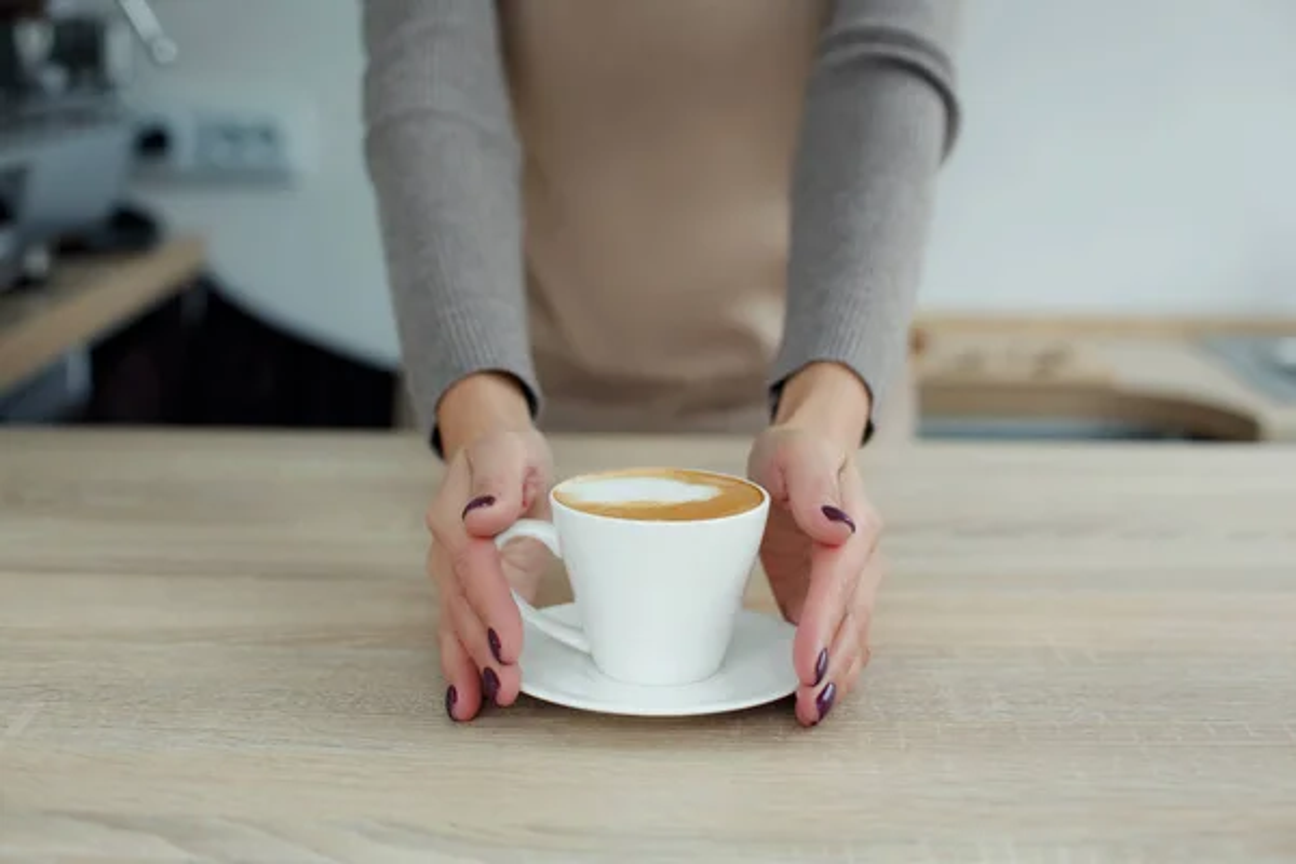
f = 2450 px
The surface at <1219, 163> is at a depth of 3.47 metres.
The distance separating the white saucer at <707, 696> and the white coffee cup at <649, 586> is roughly 0.06 metres.
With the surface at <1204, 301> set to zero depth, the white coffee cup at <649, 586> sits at -2.30 metres.
